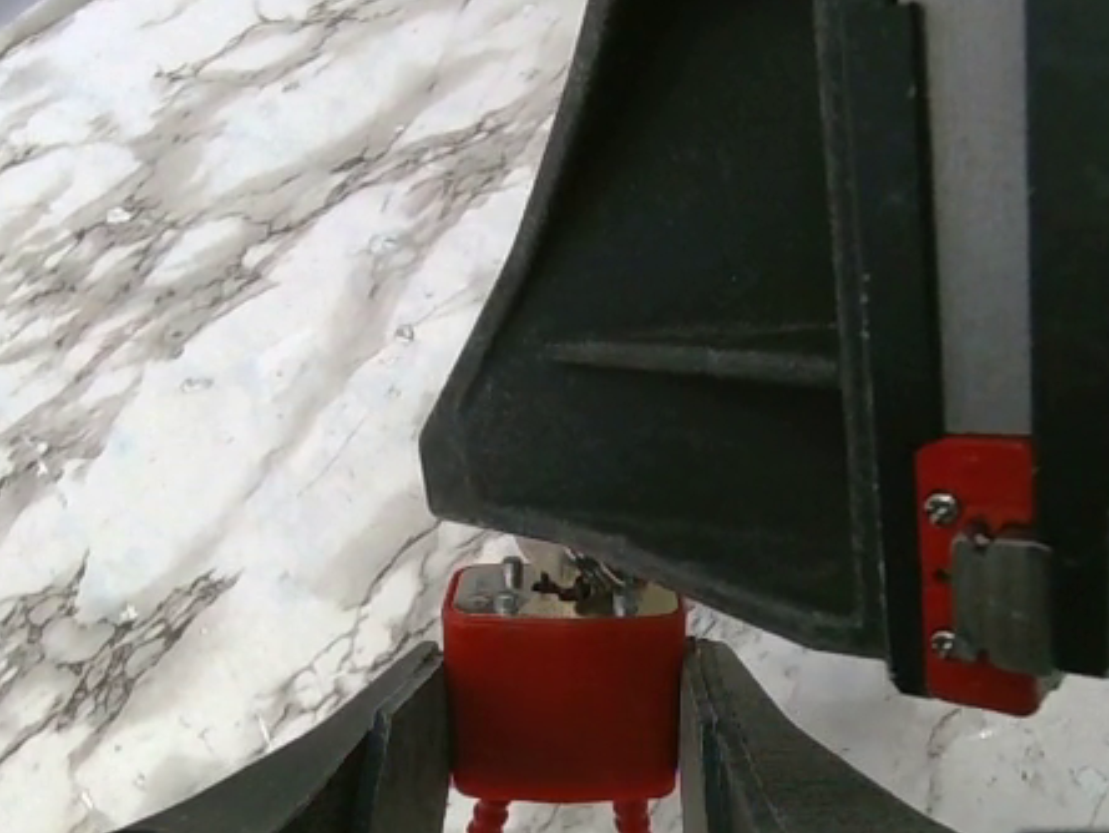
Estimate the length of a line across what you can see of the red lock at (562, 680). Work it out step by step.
True size ≈ 3.1 cm
Edge pixels: (557, 802), (566, 590)
Apparent size = √((566 − 557)² + (802 − 590)²) = 212 px
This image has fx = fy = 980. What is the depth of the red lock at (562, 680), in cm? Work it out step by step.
Depth = focal length × true size ÷ apparent size = 980 × 3.1 ÷ 212 = 14.3 cm
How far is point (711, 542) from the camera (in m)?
0.100
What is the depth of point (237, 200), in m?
0.389
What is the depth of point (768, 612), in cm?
8.8
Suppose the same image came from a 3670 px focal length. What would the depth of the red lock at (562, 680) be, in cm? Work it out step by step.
Depth = focal length × true size ÷ apparent size = 3670 × 3.1 ÷ 212 = 53.7 cm
